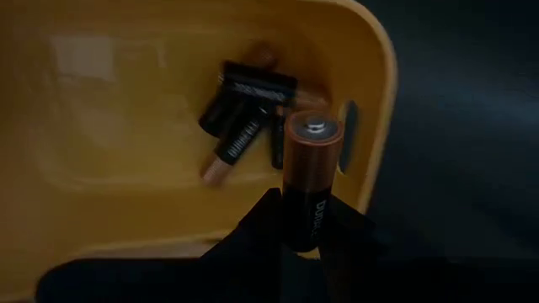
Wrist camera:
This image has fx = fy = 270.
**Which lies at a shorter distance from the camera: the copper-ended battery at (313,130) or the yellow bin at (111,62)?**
copper-ended battery

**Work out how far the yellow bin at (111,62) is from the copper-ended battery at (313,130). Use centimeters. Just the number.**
10

